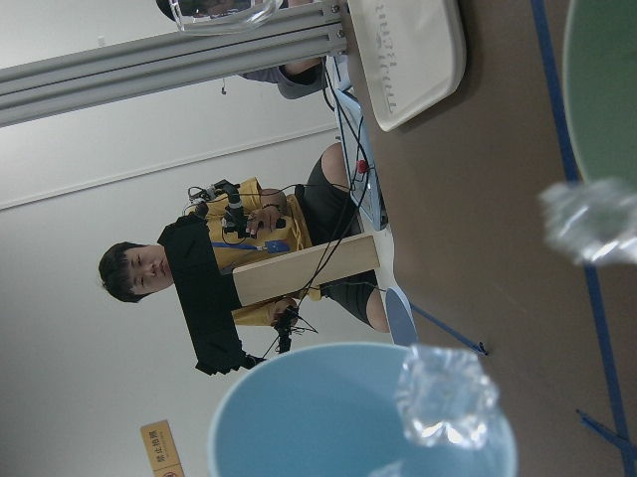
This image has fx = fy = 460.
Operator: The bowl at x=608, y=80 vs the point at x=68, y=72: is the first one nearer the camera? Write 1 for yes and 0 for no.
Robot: 1
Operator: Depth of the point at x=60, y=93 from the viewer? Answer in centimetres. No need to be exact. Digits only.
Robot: 58
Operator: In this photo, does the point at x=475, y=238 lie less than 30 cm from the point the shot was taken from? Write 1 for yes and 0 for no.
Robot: 0
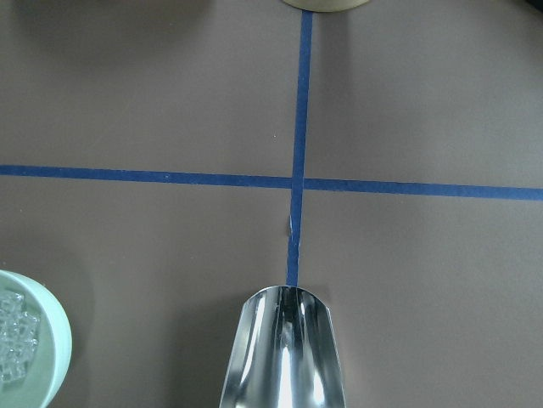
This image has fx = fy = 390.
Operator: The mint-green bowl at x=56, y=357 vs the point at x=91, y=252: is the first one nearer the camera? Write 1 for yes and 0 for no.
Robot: 1
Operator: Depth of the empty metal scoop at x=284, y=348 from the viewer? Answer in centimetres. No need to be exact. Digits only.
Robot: 32
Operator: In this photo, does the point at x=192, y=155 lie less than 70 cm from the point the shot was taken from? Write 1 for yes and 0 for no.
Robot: 1
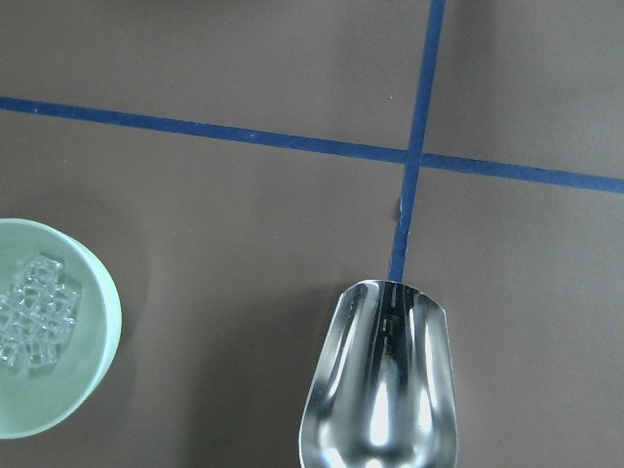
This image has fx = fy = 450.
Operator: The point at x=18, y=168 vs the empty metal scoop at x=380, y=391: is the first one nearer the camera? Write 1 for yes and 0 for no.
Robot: 0
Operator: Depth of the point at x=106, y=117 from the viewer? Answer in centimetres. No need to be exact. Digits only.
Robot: 34
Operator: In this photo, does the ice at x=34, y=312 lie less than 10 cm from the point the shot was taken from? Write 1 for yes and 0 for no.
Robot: 0
